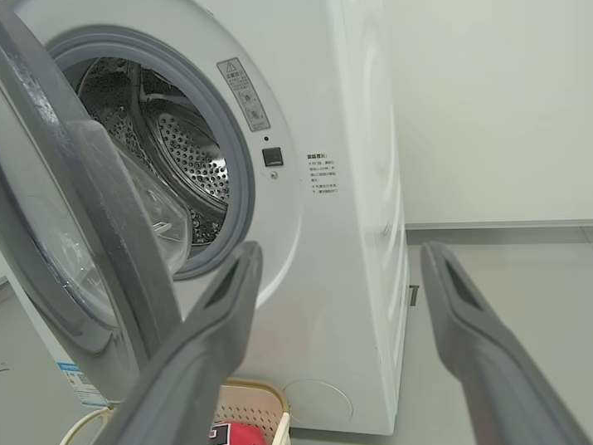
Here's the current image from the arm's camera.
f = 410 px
The point at 332,144 vs the steel drum at 168,135: is the first one nearer the camera? Yes or no?
yes
If I'm looking through this camera, how far away is the point at 301,198, in cm? Round it. Tell me briefly.
Estimated at 45 cm.
Is the point at 182,164 less than 30 cm out from the lens? Yes or no?
no
how about the point at 508,43, is it farther than 40 cm from the camera
Yes or no?
yes
